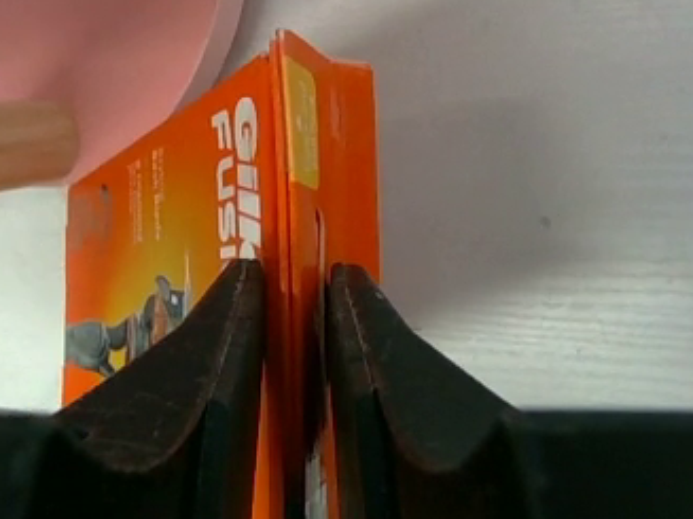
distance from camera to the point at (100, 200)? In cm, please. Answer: 24.4
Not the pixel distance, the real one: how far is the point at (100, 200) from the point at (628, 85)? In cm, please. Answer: 15.5
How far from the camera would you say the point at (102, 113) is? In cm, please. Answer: 27.9
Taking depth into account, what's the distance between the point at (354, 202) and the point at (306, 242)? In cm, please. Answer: 2.5
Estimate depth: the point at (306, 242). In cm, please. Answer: 14.3
